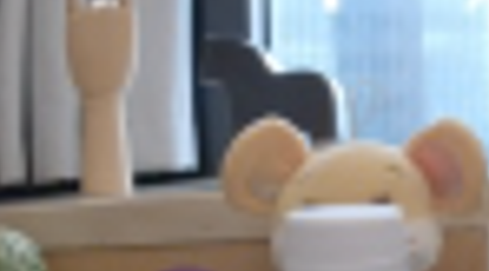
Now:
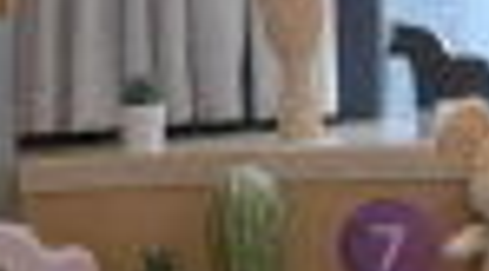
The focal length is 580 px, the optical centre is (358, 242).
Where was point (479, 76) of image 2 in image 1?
[308, 96]
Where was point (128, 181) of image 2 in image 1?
out of view
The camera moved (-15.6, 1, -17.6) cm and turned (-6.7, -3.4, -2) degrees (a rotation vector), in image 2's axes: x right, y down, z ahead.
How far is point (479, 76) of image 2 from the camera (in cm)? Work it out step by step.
Match in image 1: (308, 96)
Lens distortion: too large to triangulate
Estimated depth ≈ 67.7 cm
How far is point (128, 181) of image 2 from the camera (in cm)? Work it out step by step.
Match in image 1: out of view, so can't triangulate
Estimated depth ≈ 68.4 cm
